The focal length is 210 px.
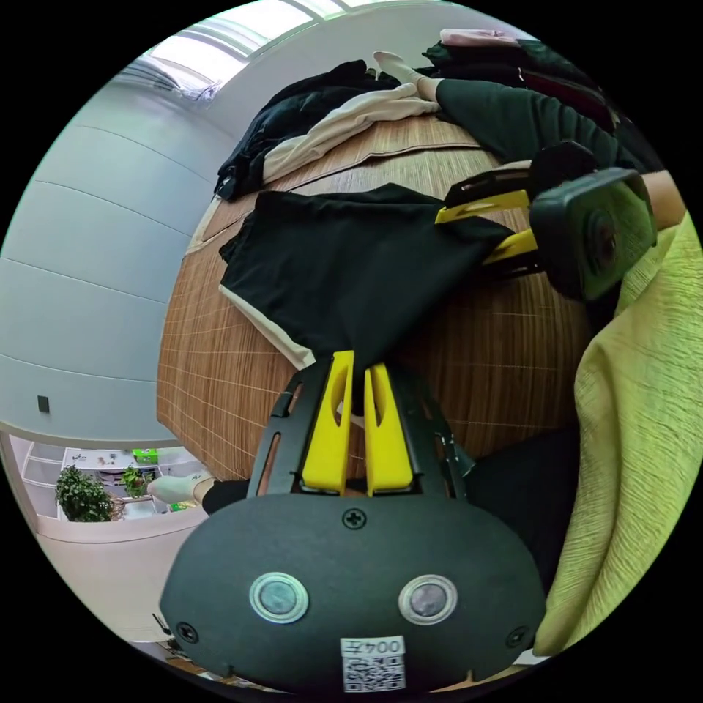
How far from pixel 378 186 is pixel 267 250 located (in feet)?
0.851

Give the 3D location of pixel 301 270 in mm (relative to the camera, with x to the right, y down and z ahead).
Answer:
(-90, -147, 323)

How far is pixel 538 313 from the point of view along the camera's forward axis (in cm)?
19.9

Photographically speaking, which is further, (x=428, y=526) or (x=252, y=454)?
(x=252, y=454)

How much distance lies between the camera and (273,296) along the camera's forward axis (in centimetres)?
33.6

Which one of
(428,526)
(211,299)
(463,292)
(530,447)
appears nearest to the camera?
(428,526)

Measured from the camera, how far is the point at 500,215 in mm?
222

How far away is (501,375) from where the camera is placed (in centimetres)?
21.8

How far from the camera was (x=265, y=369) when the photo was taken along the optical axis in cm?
38.5

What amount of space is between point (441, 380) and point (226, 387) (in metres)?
0.470

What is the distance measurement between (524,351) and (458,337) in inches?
3.58

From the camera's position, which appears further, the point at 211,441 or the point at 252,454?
the point at 211,441

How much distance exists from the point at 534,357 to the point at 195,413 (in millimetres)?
809

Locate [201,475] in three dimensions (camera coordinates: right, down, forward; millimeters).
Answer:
(-479, 365, 473)

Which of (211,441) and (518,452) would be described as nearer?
(518,452)

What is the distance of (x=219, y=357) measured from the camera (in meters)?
0.481

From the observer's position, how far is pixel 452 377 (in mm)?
245

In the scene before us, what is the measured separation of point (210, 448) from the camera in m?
0.465

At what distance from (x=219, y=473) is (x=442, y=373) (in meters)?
0.595

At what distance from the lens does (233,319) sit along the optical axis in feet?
1.530

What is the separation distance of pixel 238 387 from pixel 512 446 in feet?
1.680

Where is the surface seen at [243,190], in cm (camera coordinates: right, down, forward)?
(-45.1, -67.5, 59.7)

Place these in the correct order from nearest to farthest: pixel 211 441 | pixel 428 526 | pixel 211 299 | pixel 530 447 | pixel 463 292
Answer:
1. pixel 428 526
2. pixel 530 447
3. pixel 463 292
4. pixel 211 441
5. pixel 211 299
